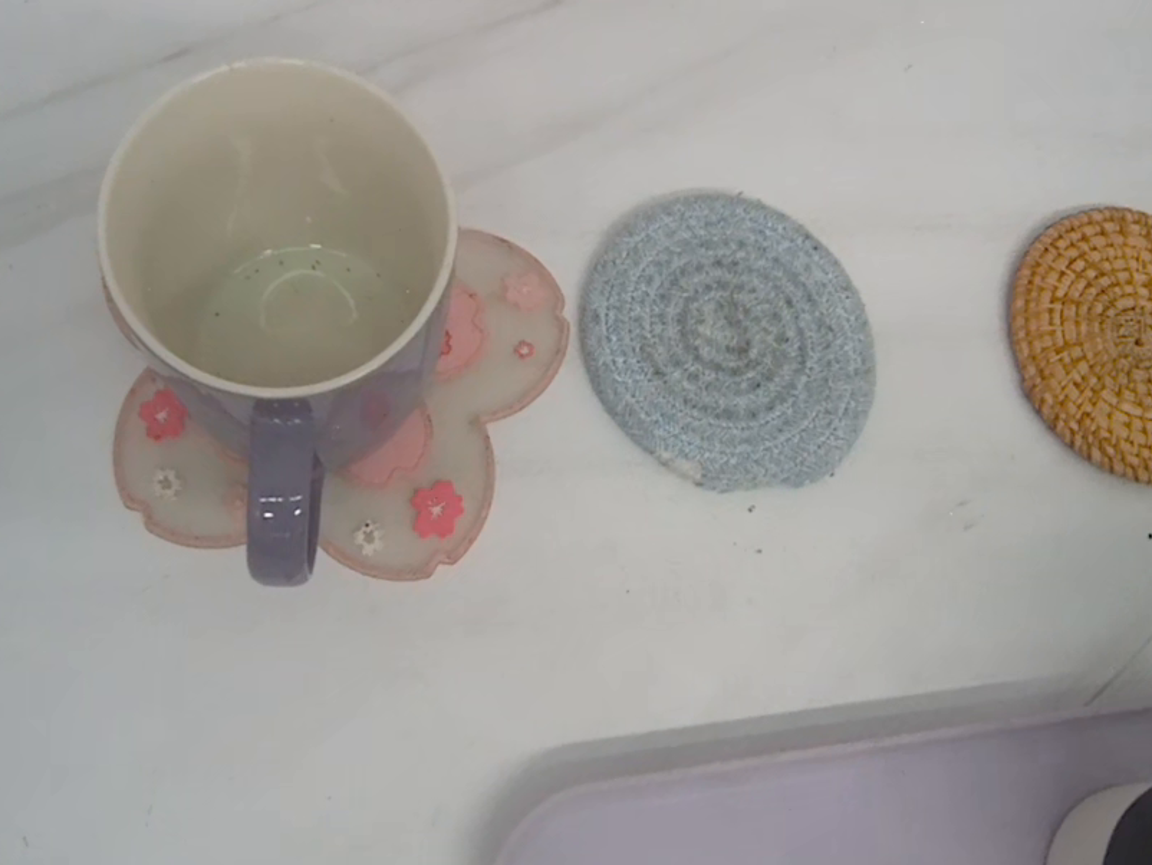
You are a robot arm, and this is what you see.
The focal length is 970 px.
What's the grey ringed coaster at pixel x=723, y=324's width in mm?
106
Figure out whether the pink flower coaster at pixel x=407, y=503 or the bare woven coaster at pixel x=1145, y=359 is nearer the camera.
pink flower coaster
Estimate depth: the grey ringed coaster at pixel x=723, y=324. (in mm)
344
